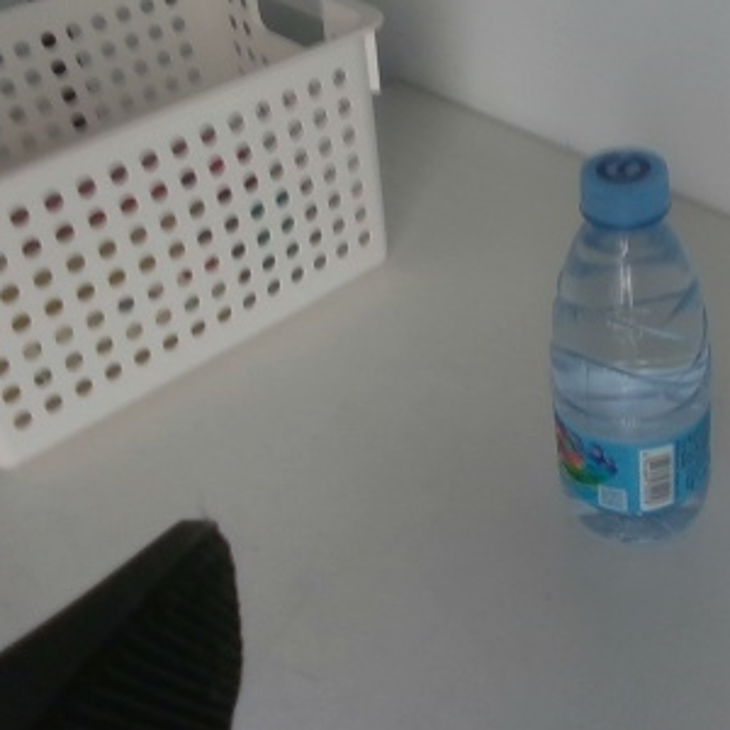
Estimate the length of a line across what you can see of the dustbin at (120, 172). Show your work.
Actual size ≈ 22.1 cm
Edge pixels: (29, 6), (220, 353)
Size in pixels = sqrt((220 - 29)^2 + (353 - 6)^2) = 396 px
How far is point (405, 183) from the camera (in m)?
0.741
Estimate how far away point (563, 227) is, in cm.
68.2
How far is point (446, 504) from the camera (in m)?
0.494
